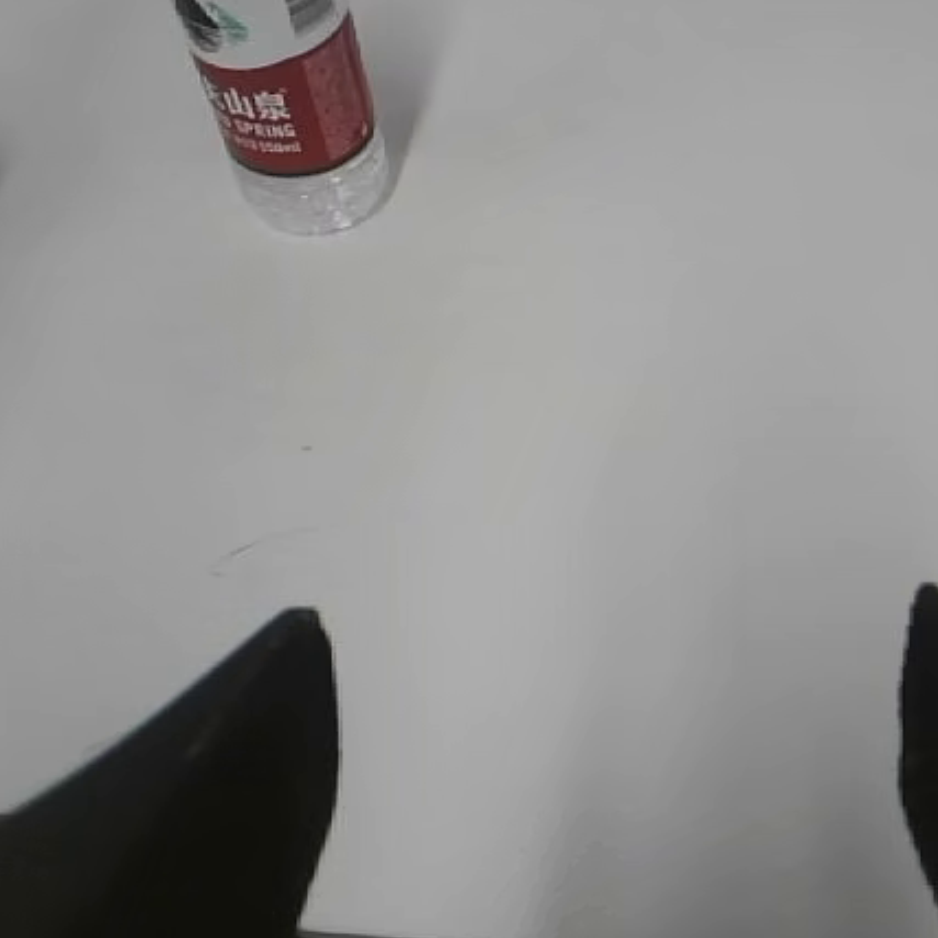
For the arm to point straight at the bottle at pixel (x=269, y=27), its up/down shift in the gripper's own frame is 5.1 cm up.
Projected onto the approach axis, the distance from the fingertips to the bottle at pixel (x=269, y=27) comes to 31.3 cm.
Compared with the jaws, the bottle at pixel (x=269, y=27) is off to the left.
